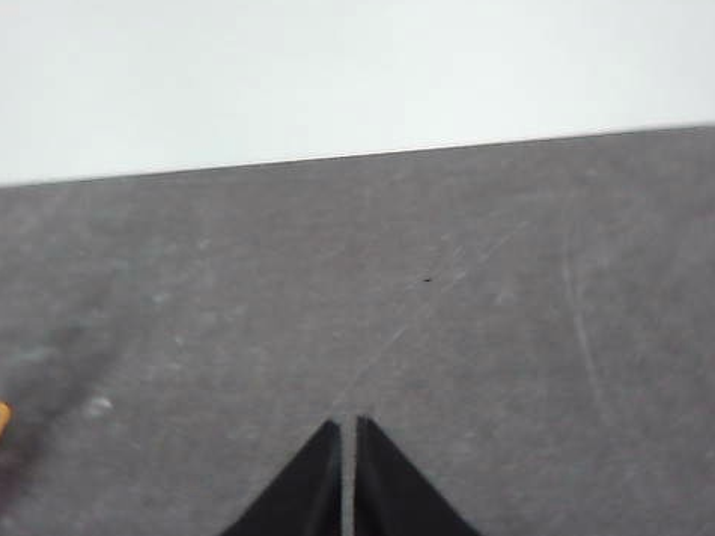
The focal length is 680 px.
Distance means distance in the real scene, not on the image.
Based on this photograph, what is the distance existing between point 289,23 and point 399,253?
261mm

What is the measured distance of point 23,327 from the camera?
0.45m

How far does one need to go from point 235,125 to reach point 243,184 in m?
0.06

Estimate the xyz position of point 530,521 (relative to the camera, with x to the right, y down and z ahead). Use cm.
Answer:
(7.0, 10.4, 27.7)

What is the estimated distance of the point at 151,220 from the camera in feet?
1.98

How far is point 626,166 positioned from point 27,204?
57.2 centimetres

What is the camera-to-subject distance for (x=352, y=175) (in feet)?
2.19

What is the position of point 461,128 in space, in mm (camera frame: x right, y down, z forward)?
(101, -135, 663)

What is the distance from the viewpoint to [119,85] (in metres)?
0.65

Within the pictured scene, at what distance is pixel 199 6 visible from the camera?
2.029ft

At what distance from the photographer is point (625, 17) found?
61.5cm

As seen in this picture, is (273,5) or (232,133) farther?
(232,133)

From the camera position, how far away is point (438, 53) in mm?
631

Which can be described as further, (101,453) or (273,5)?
(273,5)

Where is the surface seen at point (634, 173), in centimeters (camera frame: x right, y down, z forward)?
(24.5, -8.3, 60.9)

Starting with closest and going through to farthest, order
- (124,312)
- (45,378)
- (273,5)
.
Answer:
(45,378), (124,312), (273,5)

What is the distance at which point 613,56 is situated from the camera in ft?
2.07

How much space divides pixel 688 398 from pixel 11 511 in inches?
12.74

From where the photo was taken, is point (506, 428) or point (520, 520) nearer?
point (520, 520)

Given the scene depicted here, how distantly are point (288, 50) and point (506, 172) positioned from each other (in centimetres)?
23.3

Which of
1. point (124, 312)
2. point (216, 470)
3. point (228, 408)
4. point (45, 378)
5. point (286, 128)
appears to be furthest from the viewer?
point (286, 128)

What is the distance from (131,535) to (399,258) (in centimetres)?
27.4

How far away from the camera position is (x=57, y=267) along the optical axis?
0.53 metres
